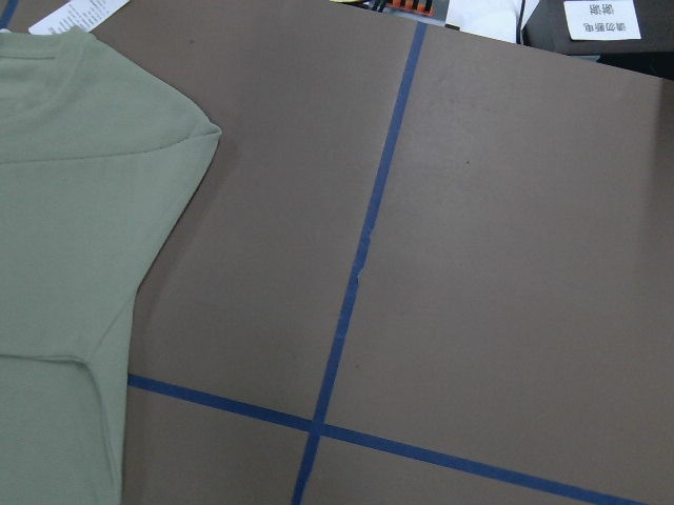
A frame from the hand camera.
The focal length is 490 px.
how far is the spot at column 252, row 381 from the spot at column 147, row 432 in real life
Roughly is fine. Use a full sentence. The 3D distance between the spot at column 147, row 432 and the spot at column 252, row 381 comes to 9cm.
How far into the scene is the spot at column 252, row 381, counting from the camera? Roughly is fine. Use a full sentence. The depth of the spot at column 252, row 381 is 41cm.
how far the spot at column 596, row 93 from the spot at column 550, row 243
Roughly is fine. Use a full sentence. The spot at column 596, row 93 and the spot at column 550, row 243 are 16cm apart.
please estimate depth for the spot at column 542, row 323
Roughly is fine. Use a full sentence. From the lens, the spot at column 542, row 323 is about 43cm away.
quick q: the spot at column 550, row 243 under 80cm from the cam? Yes.
